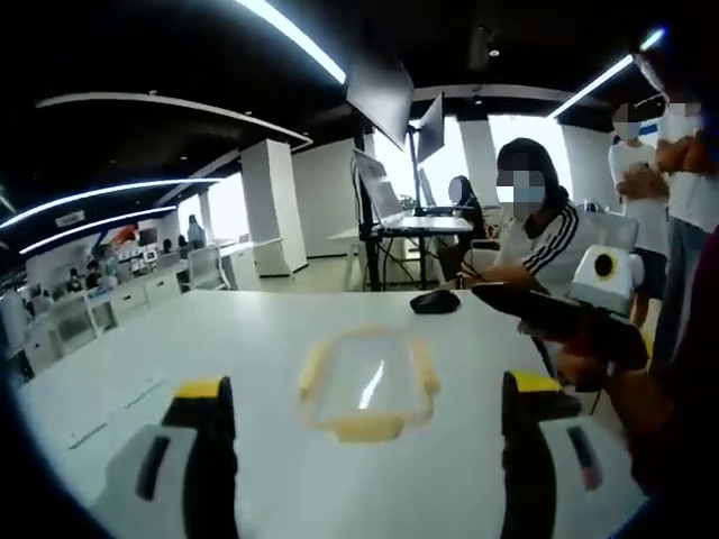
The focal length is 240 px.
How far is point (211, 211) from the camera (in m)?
4.916
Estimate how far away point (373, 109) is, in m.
0.547
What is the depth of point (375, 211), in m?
0.610
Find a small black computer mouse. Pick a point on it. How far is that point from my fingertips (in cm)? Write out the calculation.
Where the fingertips would meet: pixel (359, 359), depth: about 12.4 cm
Small black computer mouse: pixel (438, 302), depth: about 42.2 cm
Ahead = object depth - fingertip depth = 42.2 - 12.4 = 29.8 cm
Right of the fingertips: about 14.1 cm
Down from the fingertips: about 1.2 cm
Total distance = sqrt(ahead^2 + right^2 + down^2) = sqrt(29.8^2 + 14.1^2 + 1.2^2) = 33.0 cm
